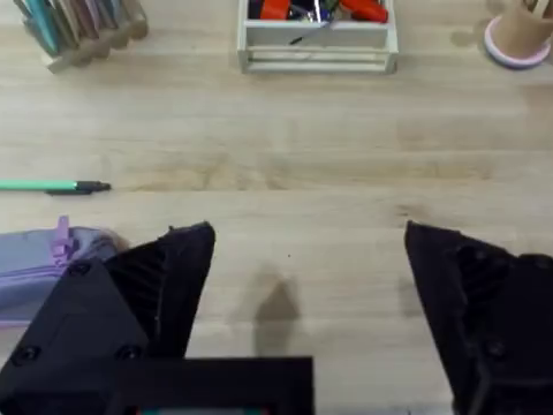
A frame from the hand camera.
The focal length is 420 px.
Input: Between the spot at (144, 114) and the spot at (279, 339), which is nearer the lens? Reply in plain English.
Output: The spot at (279, 339), I think.
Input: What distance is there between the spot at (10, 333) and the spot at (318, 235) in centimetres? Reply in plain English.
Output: approx 30.7cm
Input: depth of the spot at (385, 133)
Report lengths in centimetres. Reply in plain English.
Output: Somewhere near 47.7cm.
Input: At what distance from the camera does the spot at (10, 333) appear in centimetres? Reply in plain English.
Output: Depth: 41.8cm.
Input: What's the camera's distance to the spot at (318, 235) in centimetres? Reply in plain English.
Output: It's about 43.8cm away.
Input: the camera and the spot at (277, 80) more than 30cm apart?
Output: Yep.
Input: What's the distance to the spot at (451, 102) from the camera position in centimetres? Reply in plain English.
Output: The camera is 48.8cm from the spot at (451, 102).
